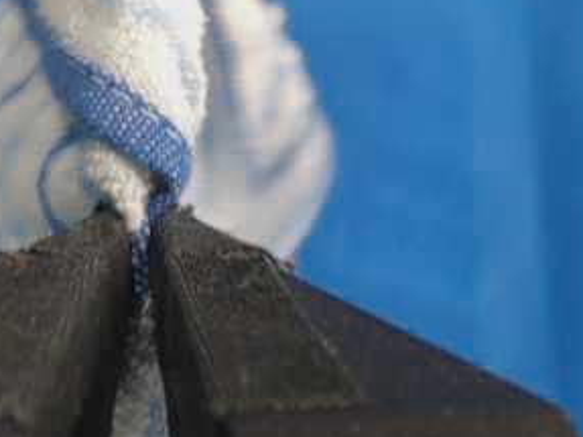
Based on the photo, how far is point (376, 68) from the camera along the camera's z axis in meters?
0.404

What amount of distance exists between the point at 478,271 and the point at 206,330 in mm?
287

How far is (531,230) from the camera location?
1.301ft

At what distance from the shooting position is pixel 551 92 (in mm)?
407

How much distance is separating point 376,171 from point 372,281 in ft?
0.110

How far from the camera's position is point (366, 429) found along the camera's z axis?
92mm

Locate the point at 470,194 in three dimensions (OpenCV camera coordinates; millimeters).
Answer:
(53, -7, 398)

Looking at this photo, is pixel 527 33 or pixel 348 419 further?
pixel 527 33

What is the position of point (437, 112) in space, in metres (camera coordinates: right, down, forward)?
(0.044, -0.032, 0.403)

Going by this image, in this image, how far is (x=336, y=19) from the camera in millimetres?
407

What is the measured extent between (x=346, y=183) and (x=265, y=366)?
29.3cm

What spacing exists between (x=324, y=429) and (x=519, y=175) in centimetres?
31.6

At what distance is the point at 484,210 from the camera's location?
397 millimetres

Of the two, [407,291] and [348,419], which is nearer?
[348,419]

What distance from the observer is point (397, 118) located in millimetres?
401

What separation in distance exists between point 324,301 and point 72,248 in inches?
1.30

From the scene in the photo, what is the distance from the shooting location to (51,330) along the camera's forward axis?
0.365ft

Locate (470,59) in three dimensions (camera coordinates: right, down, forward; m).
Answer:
(0.055, -0.049, 0.407)

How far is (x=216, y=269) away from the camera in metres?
0.133

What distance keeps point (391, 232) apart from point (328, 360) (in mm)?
289
